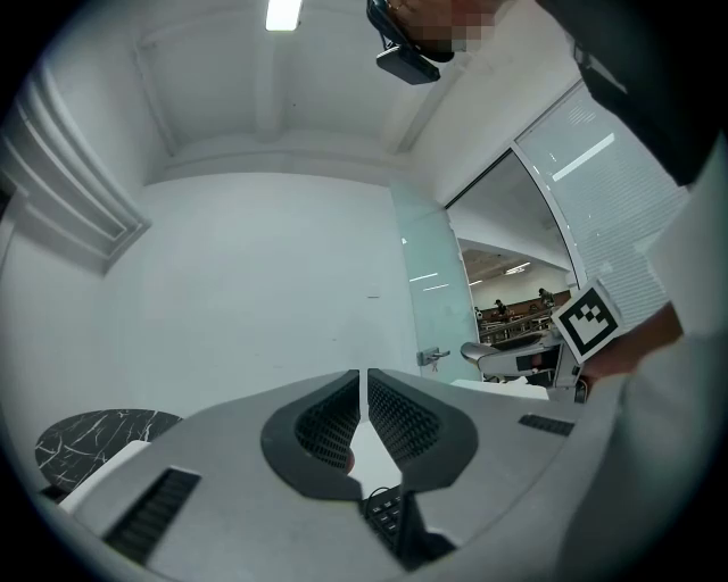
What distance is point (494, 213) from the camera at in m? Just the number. 2.26
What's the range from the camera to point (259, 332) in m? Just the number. 0.95
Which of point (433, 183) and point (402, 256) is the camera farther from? point (433, 183)
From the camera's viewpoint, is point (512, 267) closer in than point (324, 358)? No
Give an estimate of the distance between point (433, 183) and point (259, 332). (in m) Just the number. 2.26
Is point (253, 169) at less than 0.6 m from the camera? No
